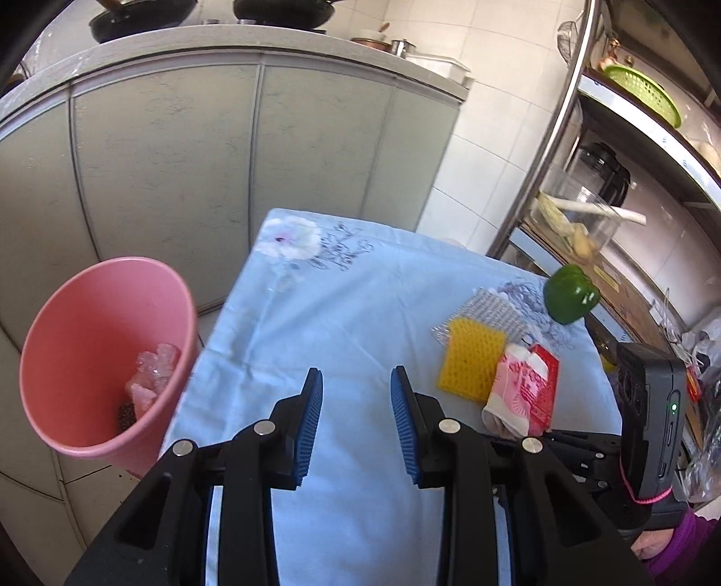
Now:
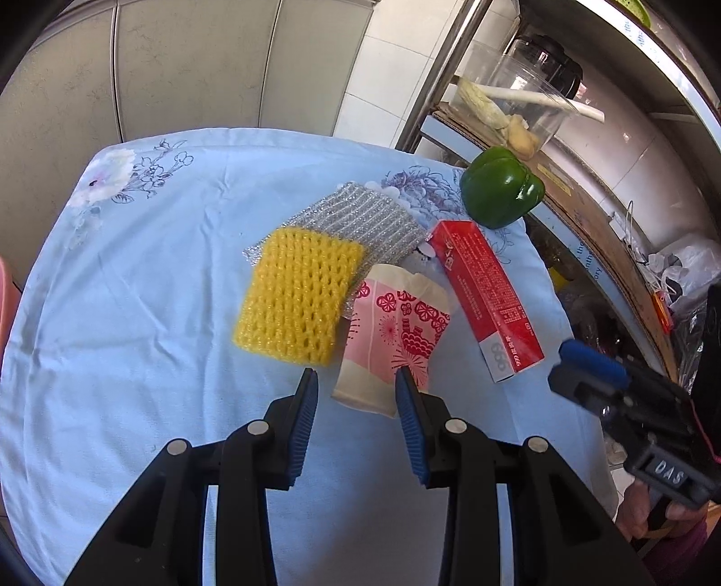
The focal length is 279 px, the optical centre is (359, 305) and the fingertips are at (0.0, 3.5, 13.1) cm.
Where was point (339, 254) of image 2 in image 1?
[495, 337]
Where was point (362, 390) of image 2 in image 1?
[505, 416]
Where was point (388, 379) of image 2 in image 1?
[514, 412]
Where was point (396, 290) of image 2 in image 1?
[520, 360]
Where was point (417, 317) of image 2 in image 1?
[529, 378]
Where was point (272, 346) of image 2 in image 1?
[464, 387]
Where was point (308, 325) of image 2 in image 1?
[482, 376]
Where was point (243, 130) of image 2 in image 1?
[403, 232]
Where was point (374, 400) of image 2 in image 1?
[514, 425]
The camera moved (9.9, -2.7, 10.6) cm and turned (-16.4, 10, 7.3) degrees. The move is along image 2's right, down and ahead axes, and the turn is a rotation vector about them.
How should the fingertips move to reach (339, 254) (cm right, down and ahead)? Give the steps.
Same point in image 1: (495, 337)
Lens distortion: too large to triangulate
Estimated depth: about 16.2 cm
Right of the camera = (x - centre x) * depth / focal length = (339 - 359) * 16.2 / 279 = -1.2 cm
Down from the camera = (y - centre y) * depth / focal length = (254 - 305) * 16.2 / 279 = -3.0 cm
From the fingertips = (right, down, depth) - fingertips = (-1.2, -3.0, 16.2) - (0.0, 3.5, 13.1) = (-1.2, -6.5, 3.1) cm
If I closed now, would that point be between the fingertips? no
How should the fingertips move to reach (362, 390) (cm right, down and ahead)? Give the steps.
Same point in image 1: (505, 416)
Lens distortion: too large to triangulate
Estimated depth: about 11.8 cm
Right of the camera = (x - centre x) * depth / focal length = (362 - 359) * 11.8 / 279 = 0.1 cm
Down from the camera = (y - centre y) * depth / focal length = (390 - 305) * 11.8 / 279 = 3.6 cm
From the fingertips = (right, down, depth) - fingertips = (0.1, 3.6, 11.8) - (0.0, 3.5, 13.1) = (0.1, 0.1, -1.3) cm
If I closed now, would that point be between the fingertips? yes
